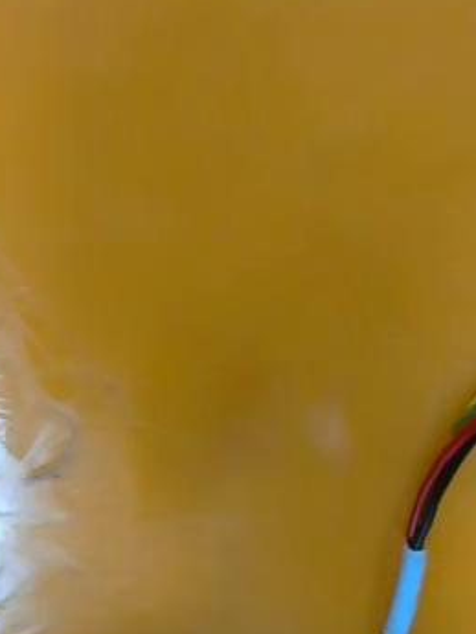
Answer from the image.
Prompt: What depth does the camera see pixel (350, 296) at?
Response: 0.114 m.

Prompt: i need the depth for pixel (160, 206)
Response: 0.107 m.

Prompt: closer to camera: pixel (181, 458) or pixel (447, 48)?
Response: Pixel (447, 48).

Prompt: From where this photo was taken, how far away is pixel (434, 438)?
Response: 0.124 m.

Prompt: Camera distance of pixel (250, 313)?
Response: 0.114 m.

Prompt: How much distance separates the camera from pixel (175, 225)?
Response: 0.108 m.

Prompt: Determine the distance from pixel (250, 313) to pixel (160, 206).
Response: 0.021 m.

